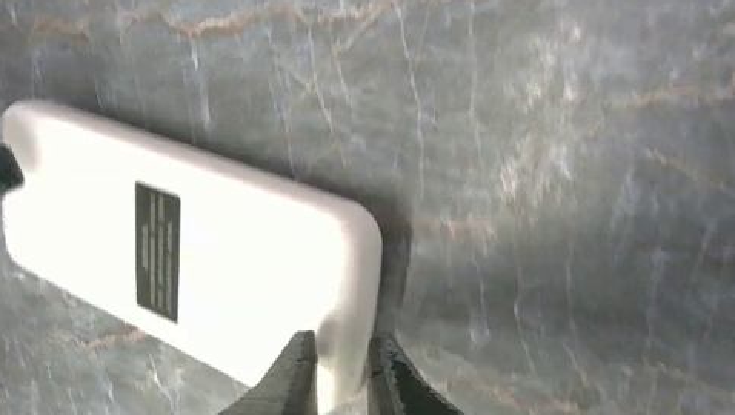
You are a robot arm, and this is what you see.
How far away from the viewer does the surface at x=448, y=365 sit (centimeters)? ~15.4cm
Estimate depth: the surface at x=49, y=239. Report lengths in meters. ~0.200m
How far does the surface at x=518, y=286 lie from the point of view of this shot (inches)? ~5.6in
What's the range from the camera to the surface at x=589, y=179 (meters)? ~0.130m
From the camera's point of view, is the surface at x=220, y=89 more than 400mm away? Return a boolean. false
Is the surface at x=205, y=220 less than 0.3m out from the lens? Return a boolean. true
